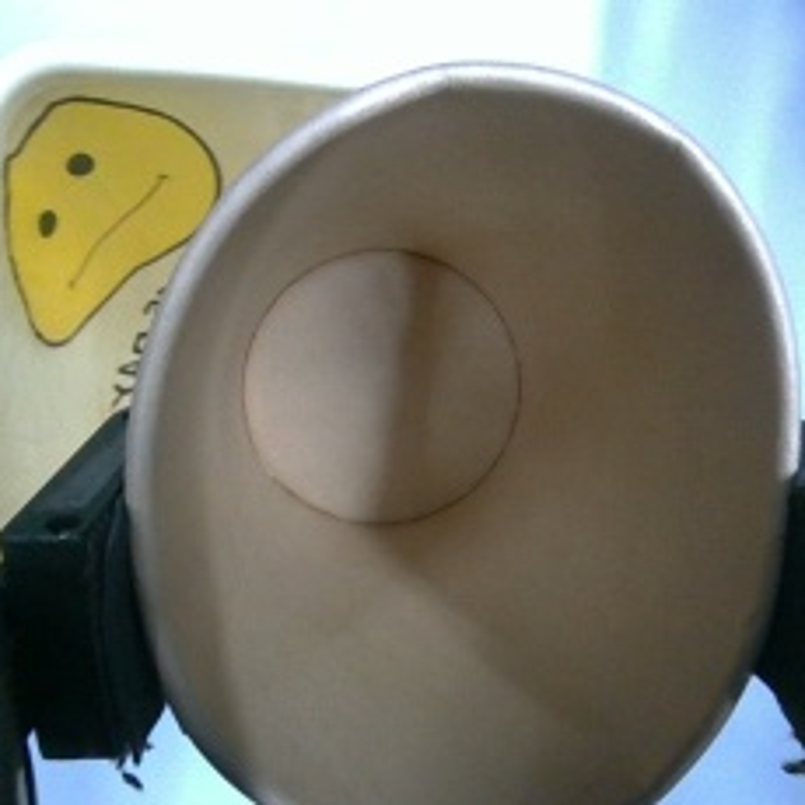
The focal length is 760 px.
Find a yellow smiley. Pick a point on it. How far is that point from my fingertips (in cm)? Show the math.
Where the fingertips would meet: at (443, 471), depth: about 11.4 cm
Yellow smiley: at (113, 166), depth: about 22.7 cm
Ahead = object depth - fingertip depth = 22.7 - 11.4 = 11.3 cm
Right of the fingertips: about -8.9 cm
Down from the fingertips: about -8.4 cm
Straight-line distance = sqrt(ahead^2 + right^2 + down^2) = sqrt(11.3^2 + (-8.9)^2 + (-8.4)^2) = 16.7 cm
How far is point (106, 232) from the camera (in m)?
0.25
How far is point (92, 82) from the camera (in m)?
0.20
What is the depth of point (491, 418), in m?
0.14
